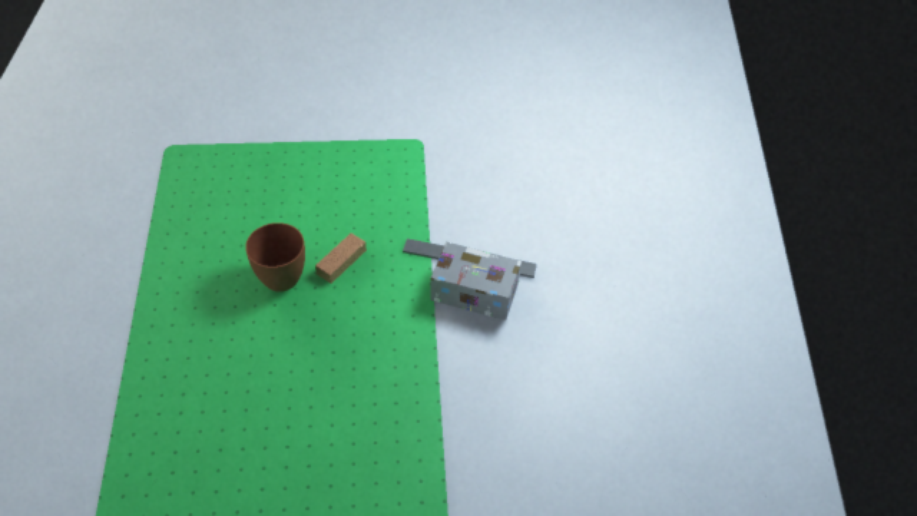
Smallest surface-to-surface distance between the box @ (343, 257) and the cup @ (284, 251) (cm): 1.3
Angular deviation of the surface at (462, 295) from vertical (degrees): 0
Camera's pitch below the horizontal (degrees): 51
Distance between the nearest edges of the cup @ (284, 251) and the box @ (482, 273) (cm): 14.7
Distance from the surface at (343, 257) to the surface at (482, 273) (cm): 17.0
